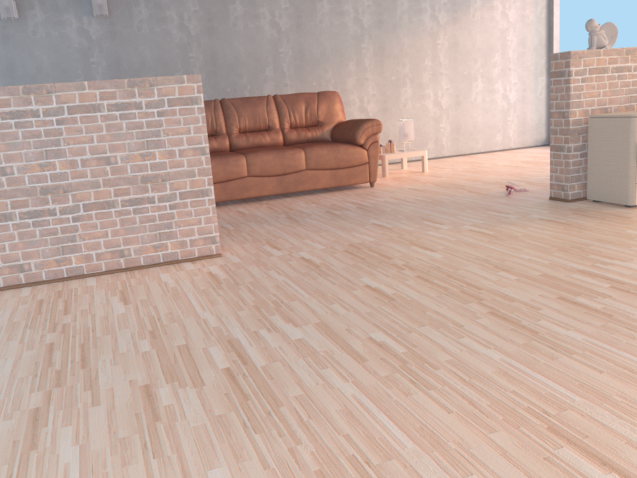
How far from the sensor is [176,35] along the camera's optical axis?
6889 mm

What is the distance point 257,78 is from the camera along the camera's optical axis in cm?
729

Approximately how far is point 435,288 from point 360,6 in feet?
18.5

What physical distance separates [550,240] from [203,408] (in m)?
2.39

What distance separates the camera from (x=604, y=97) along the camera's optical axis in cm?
452

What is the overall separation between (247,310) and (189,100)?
1.41 metres

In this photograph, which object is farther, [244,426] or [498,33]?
[498,33]

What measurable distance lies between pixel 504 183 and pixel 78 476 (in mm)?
4886

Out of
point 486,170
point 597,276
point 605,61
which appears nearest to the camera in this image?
point 597,276

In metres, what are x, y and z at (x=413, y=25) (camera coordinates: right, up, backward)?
(1.19, 2.66, -7.85)

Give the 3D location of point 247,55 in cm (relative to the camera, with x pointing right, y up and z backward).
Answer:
(-81, 211, -720)

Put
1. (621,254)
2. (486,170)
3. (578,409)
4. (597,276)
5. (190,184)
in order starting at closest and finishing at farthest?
(578,409) → (597,276) → (621,254) → (190,184) → (486,170)

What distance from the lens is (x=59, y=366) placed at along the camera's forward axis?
224cm

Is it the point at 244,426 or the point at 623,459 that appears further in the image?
the point at 244,426

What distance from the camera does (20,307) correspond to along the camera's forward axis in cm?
301

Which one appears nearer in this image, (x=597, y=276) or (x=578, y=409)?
(x=578, y=409)

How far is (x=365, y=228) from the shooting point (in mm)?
4233

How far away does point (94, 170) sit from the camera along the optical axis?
3.40m

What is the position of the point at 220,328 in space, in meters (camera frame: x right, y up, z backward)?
(-0.39, -0.36, -2.51)

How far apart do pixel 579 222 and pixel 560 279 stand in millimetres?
1263

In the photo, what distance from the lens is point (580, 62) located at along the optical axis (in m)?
4.39

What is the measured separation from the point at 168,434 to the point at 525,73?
8.05 m

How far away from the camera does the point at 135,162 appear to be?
347cm
